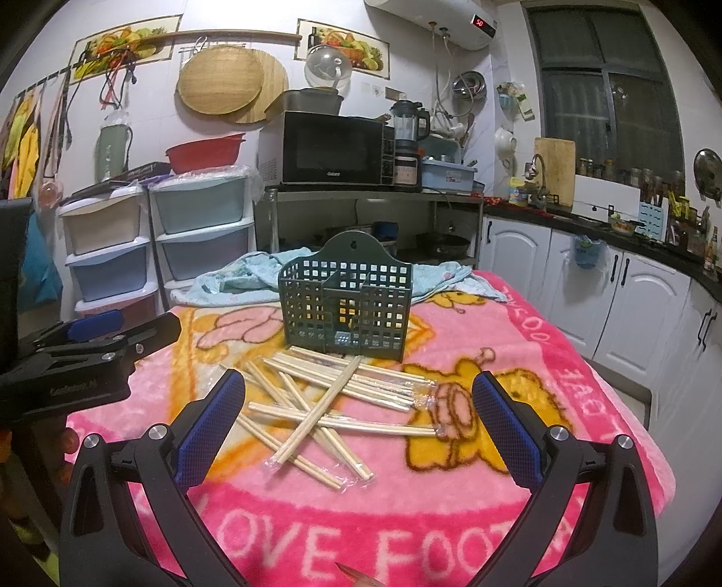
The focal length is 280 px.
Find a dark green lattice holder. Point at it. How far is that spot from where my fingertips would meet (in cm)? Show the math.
Where the fingertips would meet: pixel (360, 373), depth ≈ 12.9 cm
Dark green lattice holder: pixel (348, 307), depth ≈ 37.9 cm
Ahead = object depth - fingertip depth = 37.9 - 12.9 = 25.0 cm
Right of the fingertips ≈ -1.5 cm
Down from the fingertips ≈ -2.2 cm
Total distance = √(ahead² + right² + down²) = √(25.0² + (-1.5)² + (-2.2)²) = 25.1 cm
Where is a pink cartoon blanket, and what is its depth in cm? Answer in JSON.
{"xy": [564, 361], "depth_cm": 34.1}
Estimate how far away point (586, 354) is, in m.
1.05
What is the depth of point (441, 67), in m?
1.34
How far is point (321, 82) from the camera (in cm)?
104.5
